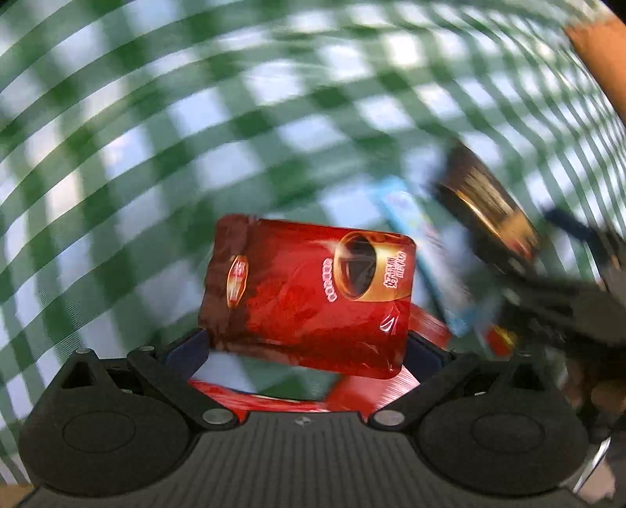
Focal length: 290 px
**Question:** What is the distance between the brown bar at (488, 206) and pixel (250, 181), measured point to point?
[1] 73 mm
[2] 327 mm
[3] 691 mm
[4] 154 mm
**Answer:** [4] 154 mm

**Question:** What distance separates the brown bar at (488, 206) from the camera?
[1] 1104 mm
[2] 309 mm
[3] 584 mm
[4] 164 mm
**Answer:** [4] 164 mm

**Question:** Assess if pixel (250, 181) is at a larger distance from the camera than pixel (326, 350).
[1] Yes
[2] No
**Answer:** [1] Yes

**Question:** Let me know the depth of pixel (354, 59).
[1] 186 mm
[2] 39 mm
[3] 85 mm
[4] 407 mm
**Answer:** [1] 186 mm

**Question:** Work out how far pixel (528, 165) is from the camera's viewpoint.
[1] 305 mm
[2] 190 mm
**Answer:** [2] 190 mm

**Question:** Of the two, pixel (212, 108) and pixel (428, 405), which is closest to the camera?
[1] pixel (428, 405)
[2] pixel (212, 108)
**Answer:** [1] pixel (428, 405)

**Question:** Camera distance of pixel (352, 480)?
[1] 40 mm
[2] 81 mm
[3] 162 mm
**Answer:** [1] 40 mm

